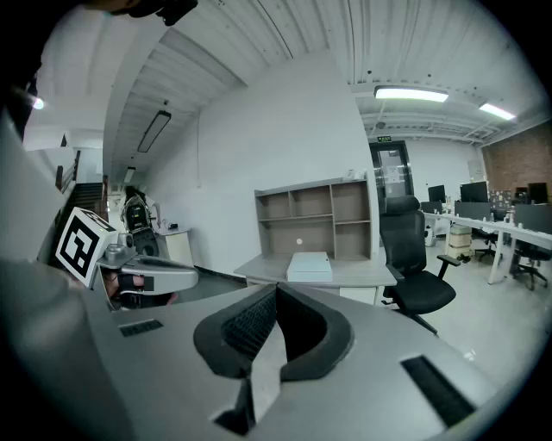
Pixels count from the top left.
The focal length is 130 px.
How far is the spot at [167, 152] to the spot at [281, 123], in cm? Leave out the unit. 261.4
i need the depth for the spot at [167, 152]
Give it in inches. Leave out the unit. 83.9
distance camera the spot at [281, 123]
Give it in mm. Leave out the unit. 1088
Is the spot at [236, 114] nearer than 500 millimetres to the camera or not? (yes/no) No
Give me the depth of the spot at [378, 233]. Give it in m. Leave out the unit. 0.858
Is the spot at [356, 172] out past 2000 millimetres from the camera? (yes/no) No
